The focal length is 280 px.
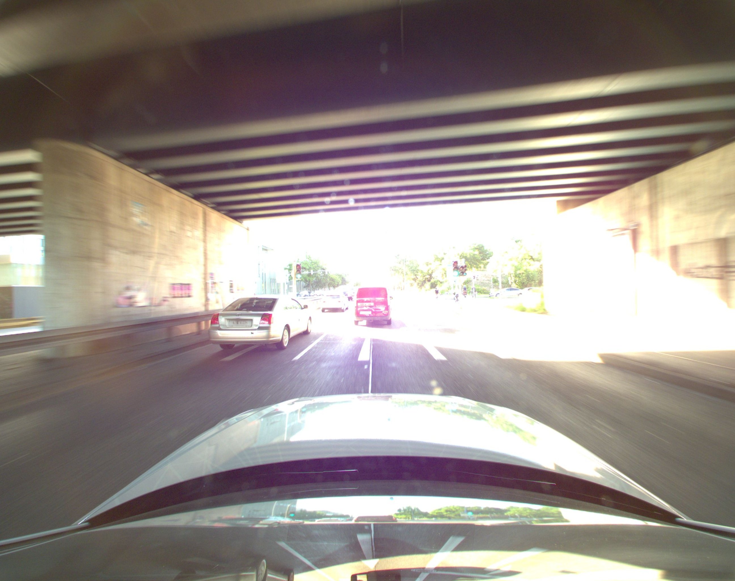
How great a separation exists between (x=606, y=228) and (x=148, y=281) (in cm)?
1510

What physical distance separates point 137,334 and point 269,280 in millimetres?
62872

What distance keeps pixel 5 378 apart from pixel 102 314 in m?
2.13

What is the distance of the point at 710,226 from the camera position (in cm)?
686

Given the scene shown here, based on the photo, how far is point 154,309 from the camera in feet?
26.4

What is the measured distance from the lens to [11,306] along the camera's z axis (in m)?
20.4

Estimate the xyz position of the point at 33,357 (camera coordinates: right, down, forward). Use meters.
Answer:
(-7.49, 1.50, 6.08)

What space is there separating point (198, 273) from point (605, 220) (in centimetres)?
1492

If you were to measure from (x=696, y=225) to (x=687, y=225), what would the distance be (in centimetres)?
23

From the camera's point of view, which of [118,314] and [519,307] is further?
[519,307]

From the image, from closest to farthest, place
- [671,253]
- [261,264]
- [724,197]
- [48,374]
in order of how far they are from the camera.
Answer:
[48,374]
[724,197]
[671,253]
[261,264]

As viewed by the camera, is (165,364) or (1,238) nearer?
(165,364)

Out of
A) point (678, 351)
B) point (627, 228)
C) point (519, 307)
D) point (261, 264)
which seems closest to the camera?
point (678, 351)

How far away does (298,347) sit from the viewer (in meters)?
7.65

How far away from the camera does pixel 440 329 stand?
1063 cm

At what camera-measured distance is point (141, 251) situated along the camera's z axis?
7.56 meters

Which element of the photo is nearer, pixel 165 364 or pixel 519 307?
pixel 165 364

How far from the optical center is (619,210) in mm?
9392

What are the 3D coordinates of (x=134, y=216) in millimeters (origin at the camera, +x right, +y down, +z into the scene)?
(-6427, -1915, 7412)

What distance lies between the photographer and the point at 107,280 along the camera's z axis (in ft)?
21.7

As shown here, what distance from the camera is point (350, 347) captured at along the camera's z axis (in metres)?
7.58

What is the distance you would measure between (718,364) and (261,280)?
217 ft

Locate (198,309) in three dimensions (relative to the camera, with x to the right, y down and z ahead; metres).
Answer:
(-6.34, 0.74, 10.02)
